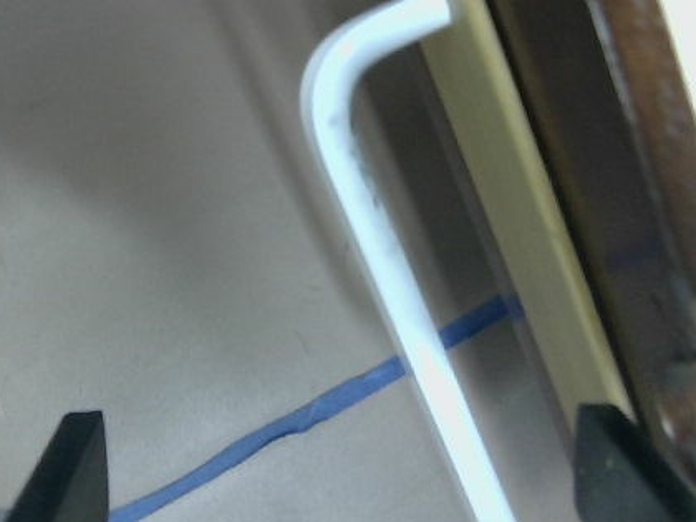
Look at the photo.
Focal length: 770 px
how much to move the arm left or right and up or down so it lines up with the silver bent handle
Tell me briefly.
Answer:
It needs 0.012 metres right and 0.083 metres up.
